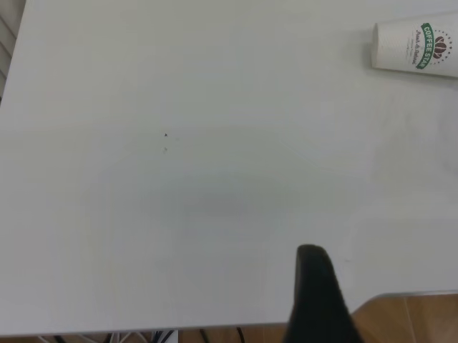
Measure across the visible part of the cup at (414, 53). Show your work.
Real span: about 6.7 cm
Edges: (414, 18), (414, 73)
Span in pixels = 73 - 18 = 55 px
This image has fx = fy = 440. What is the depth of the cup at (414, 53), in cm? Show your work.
Distance = focal length * real span / span in pixels = 440 * 6.7 / 55 = 53.6 cm
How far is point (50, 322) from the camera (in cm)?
45.6
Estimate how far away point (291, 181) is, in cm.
52.3
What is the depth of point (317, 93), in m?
0.580
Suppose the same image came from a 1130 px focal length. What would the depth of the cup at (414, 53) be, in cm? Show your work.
Distance = focal length * real span / span in pixels = 1130 * 6.7 / 55 = 137.7 cm
